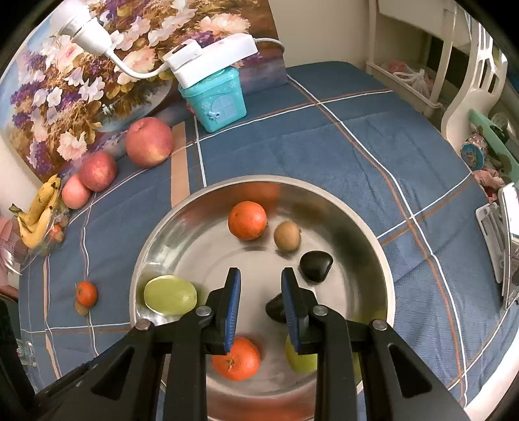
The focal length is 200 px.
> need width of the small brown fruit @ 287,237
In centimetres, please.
2.5
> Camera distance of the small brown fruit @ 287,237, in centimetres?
16.9
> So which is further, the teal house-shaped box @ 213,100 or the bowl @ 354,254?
teal house-shaped box
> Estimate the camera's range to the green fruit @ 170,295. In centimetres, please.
15.1
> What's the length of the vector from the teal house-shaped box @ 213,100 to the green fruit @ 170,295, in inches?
9.5
